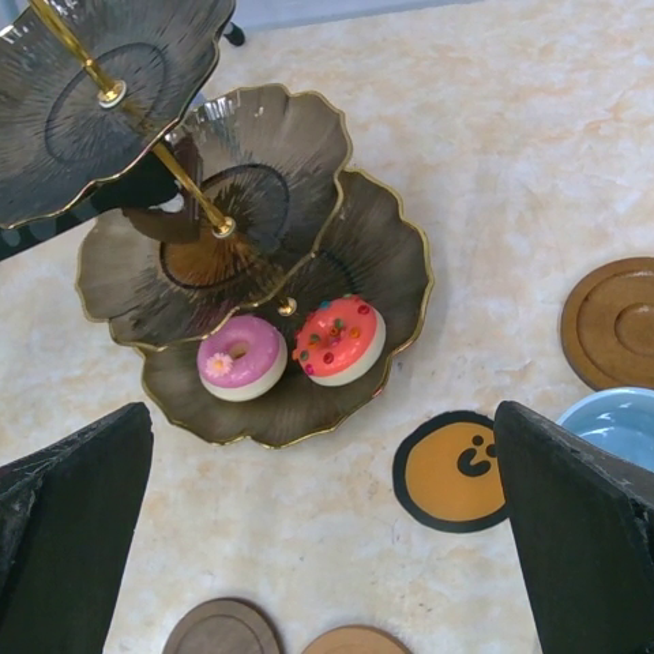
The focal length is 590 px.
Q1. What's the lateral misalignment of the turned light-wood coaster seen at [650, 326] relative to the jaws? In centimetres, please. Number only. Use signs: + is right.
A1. 21.7

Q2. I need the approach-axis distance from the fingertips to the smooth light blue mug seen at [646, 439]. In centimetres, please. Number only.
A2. 9.7

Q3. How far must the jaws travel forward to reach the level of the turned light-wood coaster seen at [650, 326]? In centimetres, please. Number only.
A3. 17.9

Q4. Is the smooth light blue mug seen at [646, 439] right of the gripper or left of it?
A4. right

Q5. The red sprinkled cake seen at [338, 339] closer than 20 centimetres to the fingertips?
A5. no

